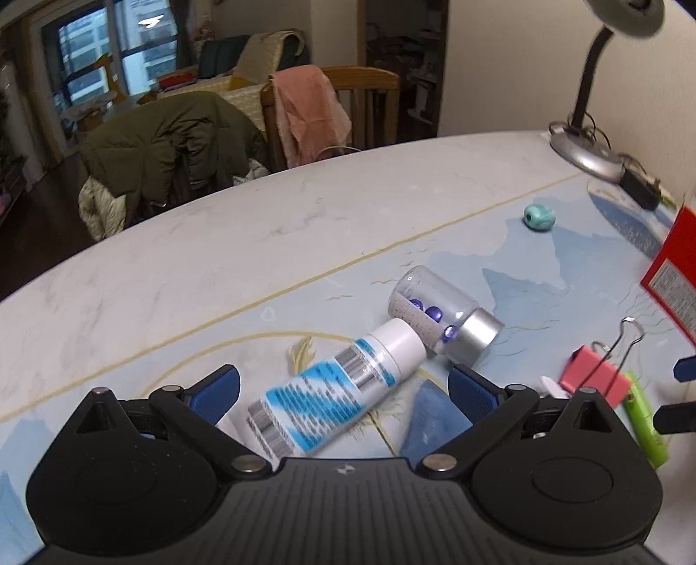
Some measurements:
Question: Out of point 219,238 and point 421,55, which one is the farther away?
Answer: point 421,55

Question: Estimate how far point 529,107 lies from point 516,121 in the physical scene.
Answer: 6.8cm

Question: Give the depth of point 177,251 relative to the camera.
Answer: 27.8cm

Question: How far off is point 596,326 from whoever took this picture?
Answer: 21.2cm

Question: What depth does the camera see point 516,121 at?
Answer: 76.1cm

Question: Looking at this photo, what's the depth of point 529,107?
Answer: 69.8cm

